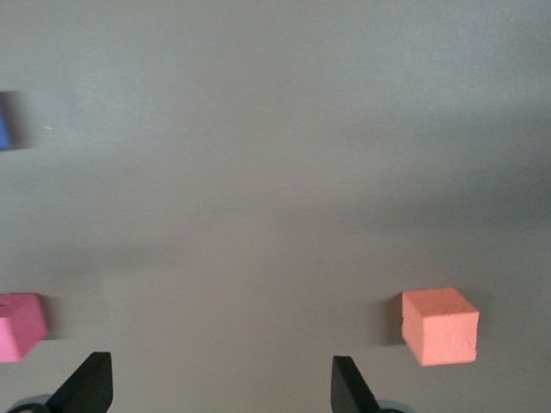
The orange block width?
(A) 4.5 centimetres
(B) 8.4 centimetres
(C) 29.4 centimetres
(D) 15.7 centimetres
B
